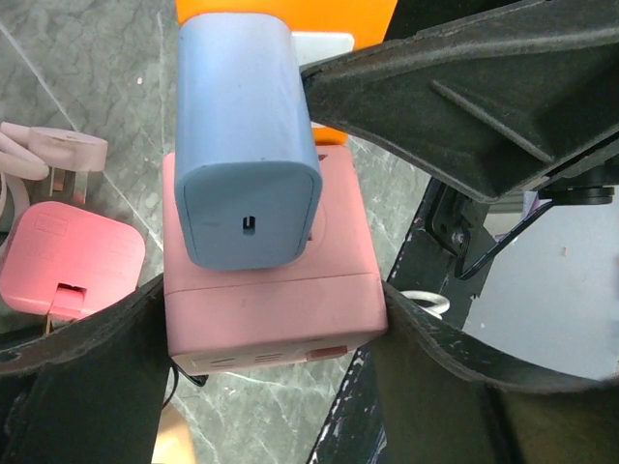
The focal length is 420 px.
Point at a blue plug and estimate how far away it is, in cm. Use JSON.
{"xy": [244, 145], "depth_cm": 7.1}
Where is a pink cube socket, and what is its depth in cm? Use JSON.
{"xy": [271, 309], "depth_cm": 10.3}
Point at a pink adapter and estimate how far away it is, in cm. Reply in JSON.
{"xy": [68, 256], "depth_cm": 21.0}
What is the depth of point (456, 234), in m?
0.407
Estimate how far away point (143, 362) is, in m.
0.090
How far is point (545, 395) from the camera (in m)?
0.039
